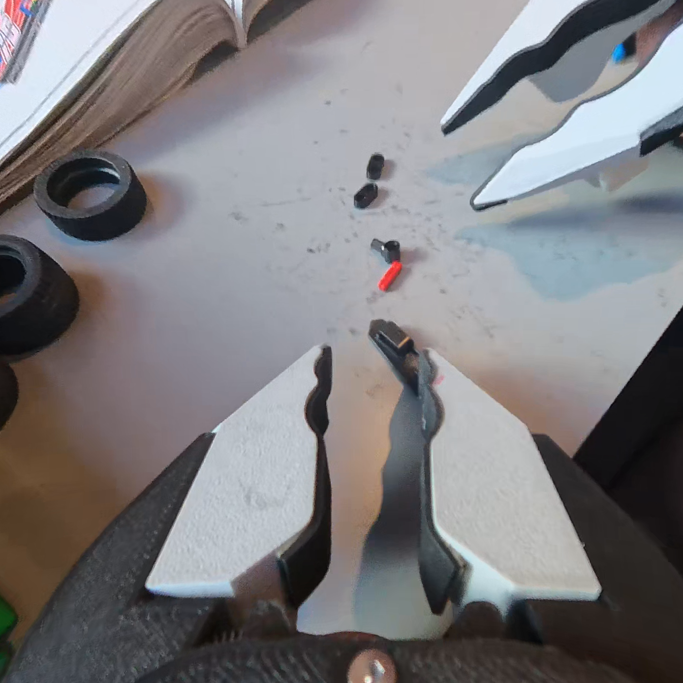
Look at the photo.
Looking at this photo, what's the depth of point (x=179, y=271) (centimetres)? about 19.8 centimetres
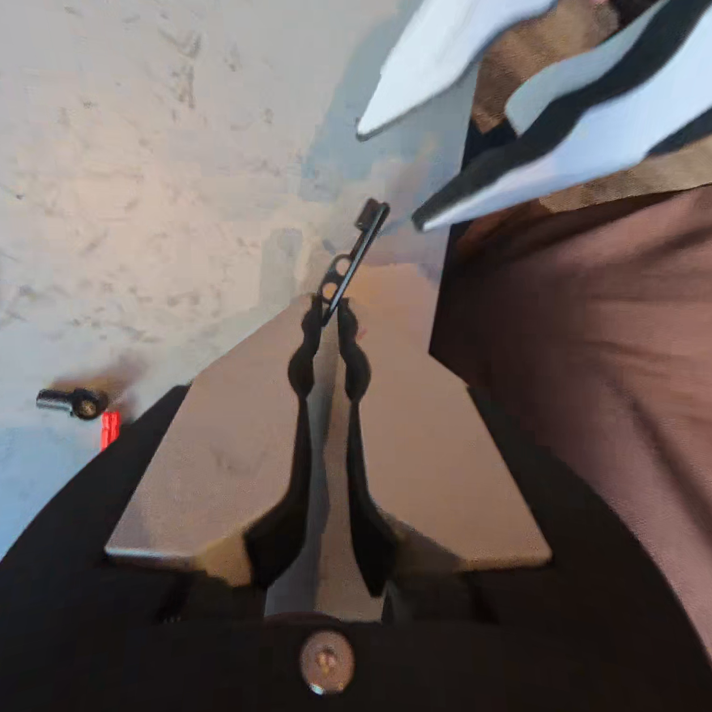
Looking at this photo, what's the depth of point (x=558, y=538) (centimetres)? about 6.9 centimetres
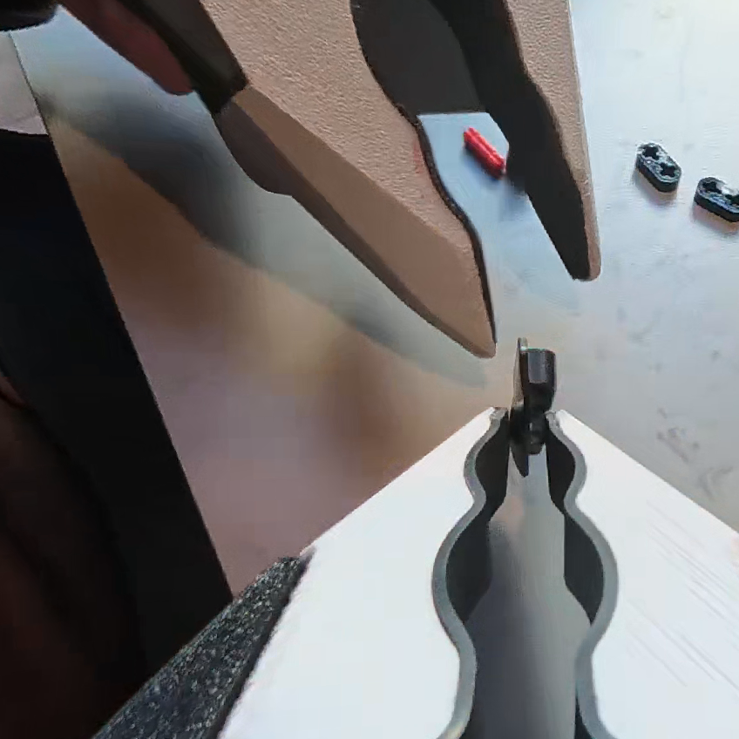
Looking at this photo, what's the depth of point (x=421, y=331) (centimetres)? about 18.9 centimetres
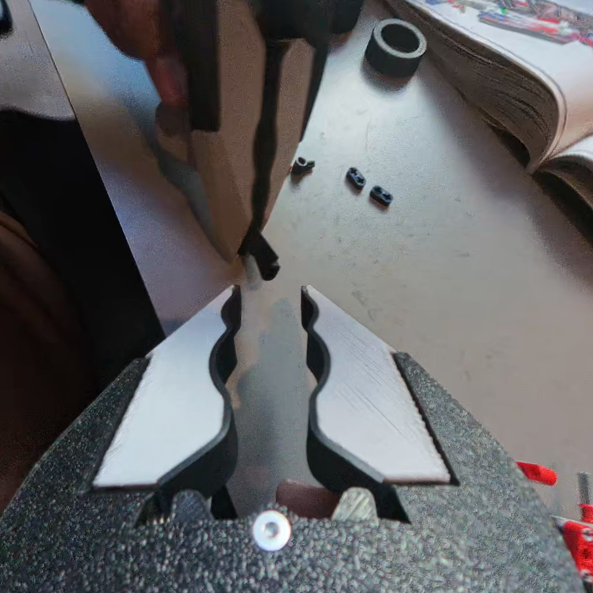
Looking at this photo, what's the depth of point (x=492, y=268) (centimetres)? about 22.3 centimetres
